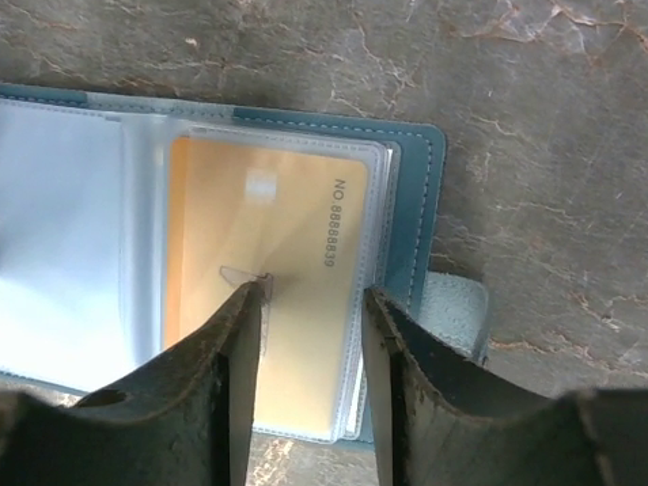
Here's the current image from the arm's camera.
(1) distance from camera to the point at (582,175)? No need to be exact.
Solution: 14 cm
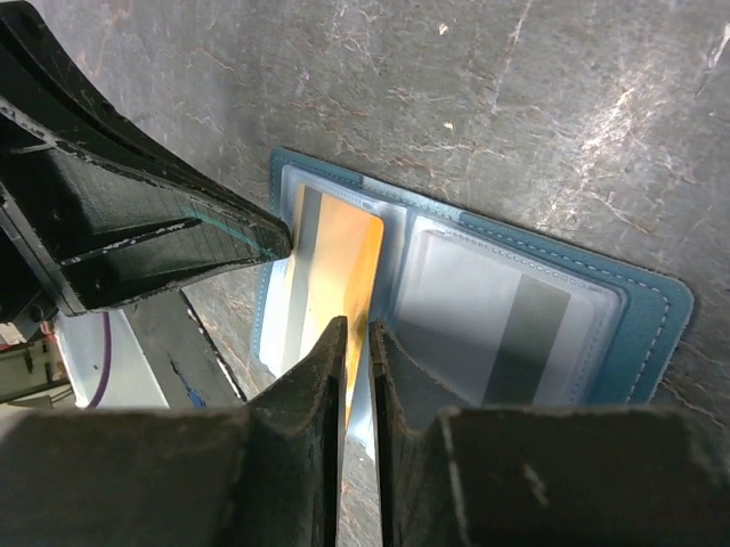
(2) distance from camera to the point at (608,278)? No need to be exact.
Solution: 10 cm
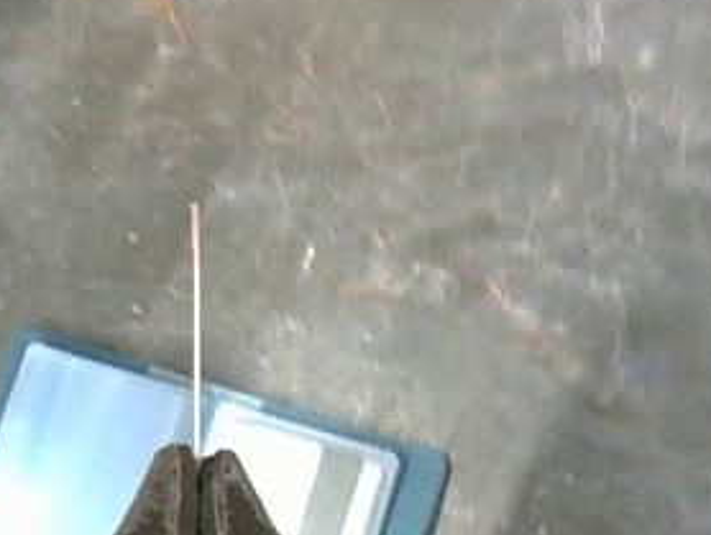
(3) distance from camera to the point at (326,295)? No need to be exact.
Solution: 31 cm
